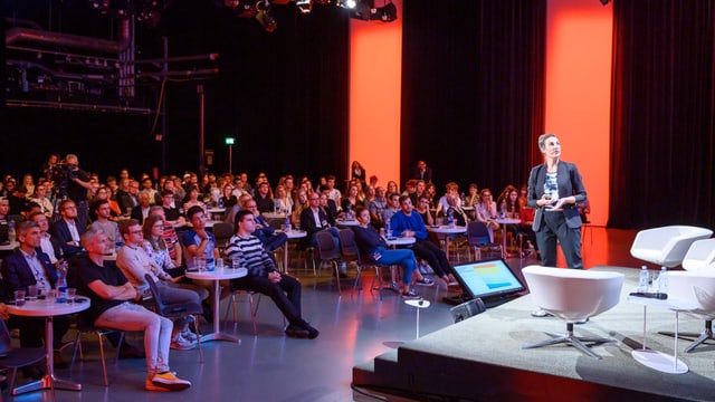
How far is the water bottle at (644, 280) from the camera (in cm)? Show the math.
Opposite edges: (645, 265), (643, 292)
Real size ≈ 18.6 cm
Size in the image = √((645 - 643)² + (292 - 265)²) = 27 px
Focal length ≈ 750 px
Depth = focal length × real size / size in the image = 750 × 18.6 / 27 = 516.7 cm
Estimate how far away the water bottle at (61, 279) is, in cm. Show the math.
Opposite edges: (61, 261), (62, 302)
Real size ≈ 29.8 cm
Size in the image = √((62 - 61)² + (302 - 261)²) = 41 px
Depth = focal length × real size / size in the image = 750 × 29.8 / 41 = 545.1 cm
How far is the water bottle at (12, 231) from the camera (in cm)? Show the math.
Opposite edges: (11, 219), (12, 244)
Real size ≈ 26.7 cm
Size in the image = √((12 - 11)² + (244 - 219)²) = 25 px
Depth = focal length × real size / size in the image = 750 × 26.7 / 25 = 801.0 cm
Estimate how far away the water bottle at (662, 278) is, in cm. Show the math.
Opposite edges: (662, 266), (662, 293)
Real size ≈ 18.2 cm
Size in the image = 293 - 266 = 27 px
Depth = focal length × real size / size in the image = 750 × 18.2 / 27 = 505.6 cm
